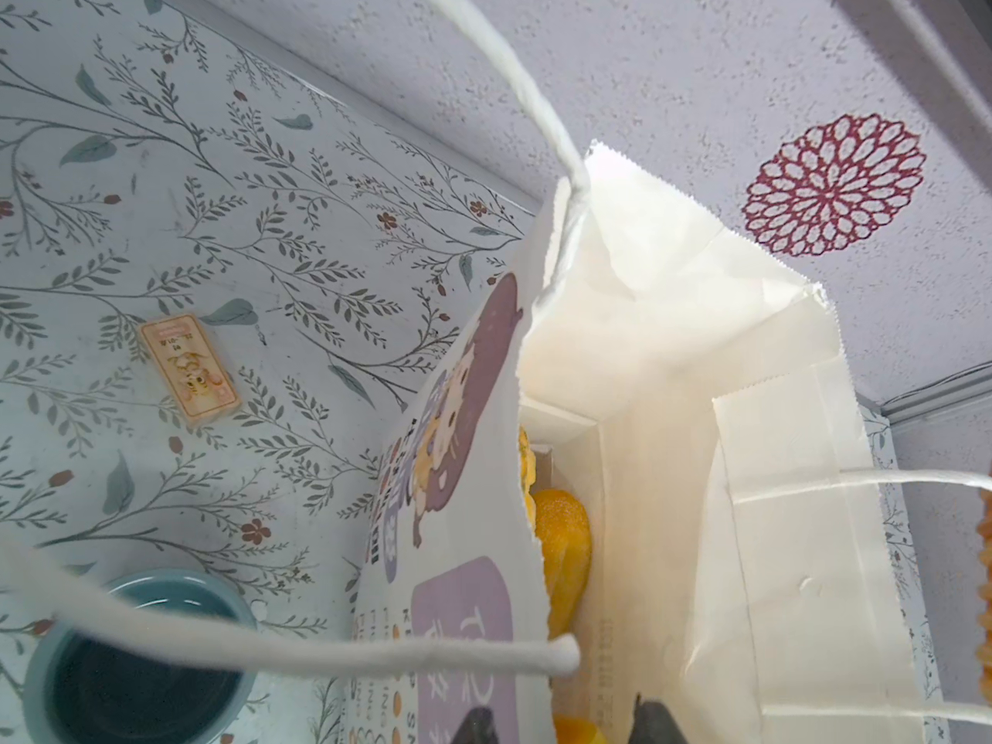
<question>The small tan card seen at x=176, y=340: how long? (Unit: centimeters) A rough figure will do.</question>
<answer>Roughly 6 cm at its longest.</answer>
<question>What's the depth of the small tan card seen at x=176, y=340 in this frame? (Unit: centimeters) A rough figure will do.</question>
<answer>It's 30 cm away.</answer>
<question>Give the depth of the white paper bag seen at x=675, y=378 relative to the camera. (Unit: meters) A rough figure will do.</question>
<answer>Roughly 0.24 m.</answer>
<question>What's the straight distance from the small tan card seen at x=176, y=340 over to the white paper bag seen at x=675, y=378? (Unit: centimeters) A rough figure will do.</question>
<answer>I get 29 cm.</answer>
